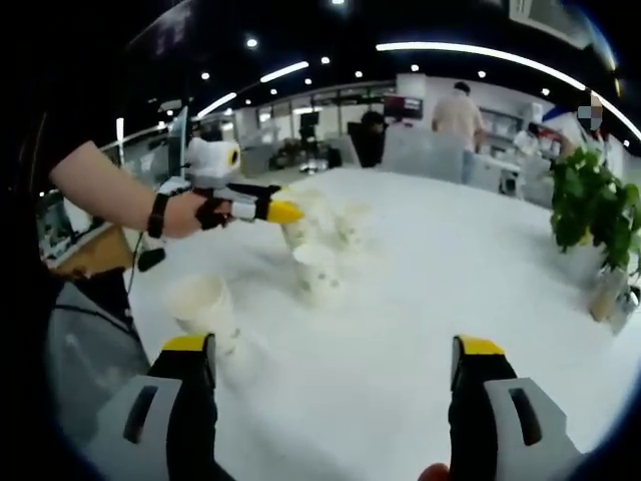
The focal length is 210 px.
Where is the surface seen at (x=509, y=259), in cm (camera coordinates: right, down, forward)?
(40.4, 3.4, 35.7)

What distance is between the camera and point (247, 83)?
12.417 ft

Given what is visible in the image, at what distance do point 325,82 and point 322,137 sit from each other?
1644 millimetres

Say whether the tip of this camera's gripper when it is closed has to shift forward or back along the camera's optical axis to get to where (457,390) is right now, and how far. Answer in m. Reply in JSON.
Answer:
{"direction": "back", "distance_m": 0.065}

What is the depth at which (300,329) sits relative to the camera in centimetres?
27.0

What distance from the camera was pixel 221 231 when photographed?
1.822 ft

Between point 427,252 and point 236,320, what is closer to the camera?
point 236,320

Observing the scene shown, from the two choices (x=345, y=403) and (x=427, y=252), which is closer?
(x=345, y=403)

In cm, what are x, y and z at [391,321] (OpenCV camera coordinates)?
(8.2, 10.6, 27.1)

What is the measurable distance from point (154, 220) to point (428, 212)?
2.148 ft

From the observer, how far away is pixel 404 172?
1045 mm

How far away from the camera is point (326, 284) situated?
28.5 centimetres

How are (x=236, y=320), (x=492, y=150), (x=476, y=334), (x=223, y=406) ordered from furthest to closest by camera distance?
(x=492, y=150), (x=236, y=320), (x=476, y=334), (x=223, y=406)

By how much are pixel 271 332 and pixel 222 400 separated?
0.119 meters

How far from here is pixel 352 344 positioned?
245 mm

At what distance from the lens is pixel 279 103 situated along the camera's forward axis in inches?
185.27

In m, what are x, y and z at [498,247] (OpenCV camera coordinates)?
(0.409, 0.007, 0.405)

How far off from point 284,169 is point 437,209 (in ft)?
17.198

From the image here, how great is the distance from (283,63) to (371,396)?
514.9cm

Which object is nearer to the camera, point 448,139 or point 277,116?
point 448,139

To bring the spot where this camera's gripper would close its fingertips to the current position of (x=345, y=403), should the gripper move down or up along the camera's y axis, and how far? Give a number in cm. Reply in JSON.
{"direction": "down", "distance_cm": 11.1}

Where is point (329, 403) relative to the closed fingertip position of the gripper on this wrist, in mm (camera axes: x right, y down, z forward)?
(-14, 111, 50)

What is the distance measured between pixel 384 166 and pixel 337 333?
1.036m

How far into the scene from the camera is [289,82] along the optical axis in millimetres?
4487

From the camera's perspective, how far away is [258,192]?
0.334 m

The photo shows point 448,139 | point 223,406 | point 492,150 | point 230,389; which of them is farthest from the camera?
point 492,150

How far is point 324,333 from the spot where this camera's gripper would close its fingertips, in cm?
15.0
